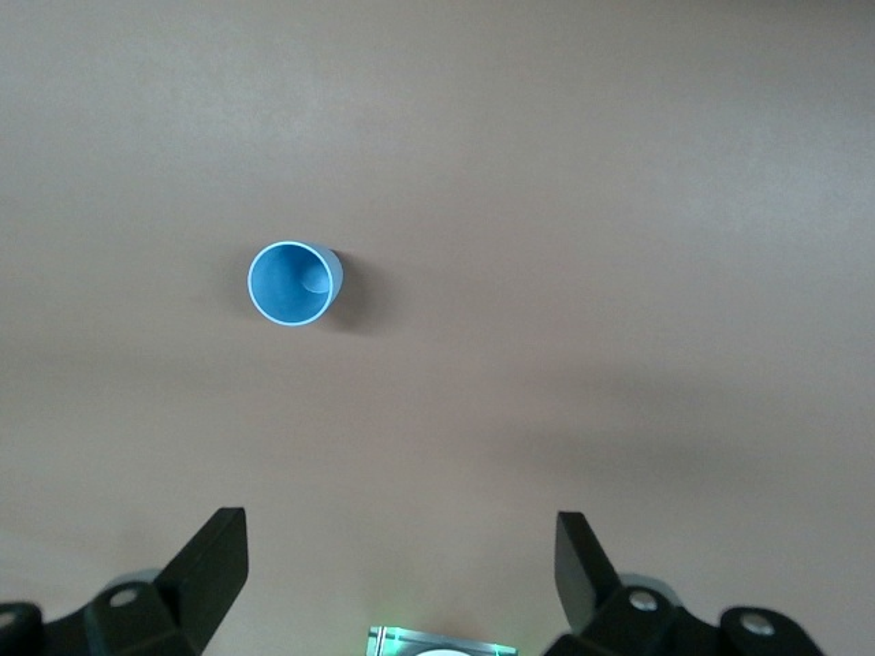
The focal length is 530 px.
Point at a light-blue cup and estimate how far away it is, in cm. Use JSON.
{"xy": [295, 276], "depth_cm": 58.5}
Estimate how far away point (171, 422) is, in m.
0.633
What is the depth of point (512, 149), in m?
0.553
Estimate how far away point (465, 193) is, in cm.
56.4
